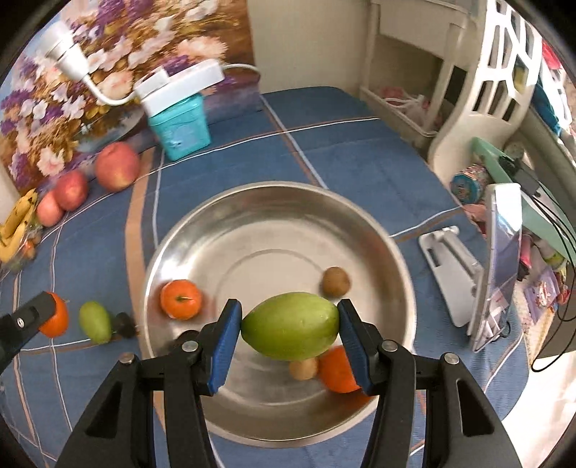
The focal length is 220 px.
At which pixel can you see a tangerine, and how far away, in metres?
[180,299], 0.168 metres

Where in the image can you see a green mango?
[289,325]

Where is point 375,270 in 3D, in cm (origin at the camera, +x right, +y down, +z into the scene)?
(8.1, 2.1, 19.1)

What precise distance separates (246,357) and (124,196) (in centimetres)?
28.6

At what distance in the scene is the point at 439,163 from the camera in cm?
27.9

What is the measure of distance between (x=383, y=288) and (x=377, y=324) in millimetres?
33

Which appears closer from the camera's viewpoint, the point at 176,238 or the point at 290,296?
the point at 290,296

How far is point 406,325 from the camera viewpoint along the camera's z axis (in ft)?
0.49

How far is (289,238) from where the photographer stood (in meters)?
0.22

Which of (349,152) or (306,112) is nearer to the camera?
(349,152)

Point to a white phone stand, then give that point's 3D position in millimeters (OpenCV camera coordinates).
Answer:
(453, 252), at (180, 5, 189)

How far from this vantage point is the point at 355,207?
20.0 centimetres

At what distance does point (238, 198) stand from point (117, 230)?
178mm

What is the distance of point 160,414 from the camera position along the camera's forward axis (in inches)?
5.47

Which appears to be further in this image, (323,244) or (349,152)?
(349,152)

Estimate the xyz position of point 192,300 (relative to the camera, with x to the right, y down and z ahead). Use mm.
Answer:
(-81, 46, 172)

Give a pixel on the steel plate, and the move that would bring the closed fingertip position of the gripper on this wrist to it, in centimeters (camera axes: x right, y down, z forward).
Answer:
[251,215], offset (-3.8, -6.9, 9.7)

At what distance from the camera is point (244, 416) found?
0.14 meters

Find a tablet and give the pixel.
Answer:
(500,262)

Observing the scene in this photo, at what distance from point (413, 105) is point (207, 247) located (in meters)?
0.47

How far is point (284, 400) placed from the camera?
152 millimetres

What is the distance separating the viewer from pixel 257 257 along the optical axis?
0.709 ft
